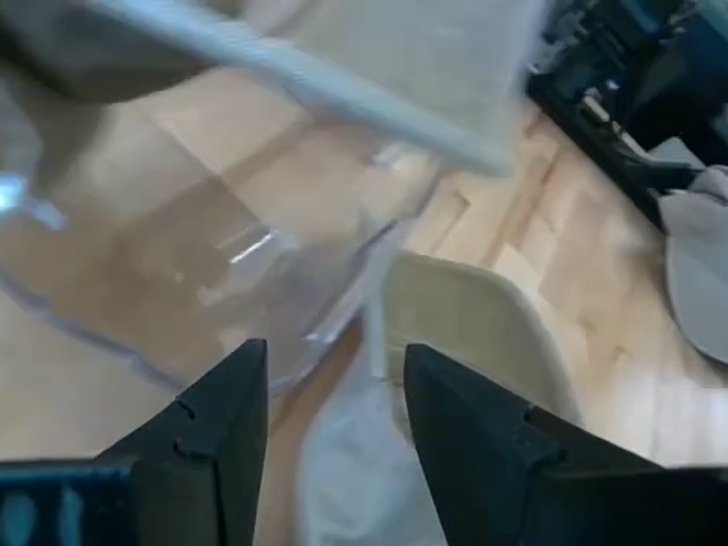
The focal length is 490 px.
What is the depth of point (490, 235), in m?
0.43
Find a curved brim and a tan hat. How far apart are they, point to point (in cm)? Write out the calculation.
Curved brim: at (724, 320), depth ≈ 53.7 cm
Tan hat: at (721, 217), depth ≈ 52.4 cm
Difference across the image ≈ 11.3 cm
Depth difference = 53.7 − 52.4 = 1.3 cm
Distance = √(difference across the image² + depth difference²) = √(11.3² + 1.3²) = 11.4 cm
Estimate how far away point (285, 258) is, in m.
0.30
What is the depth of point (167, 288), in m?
0.25
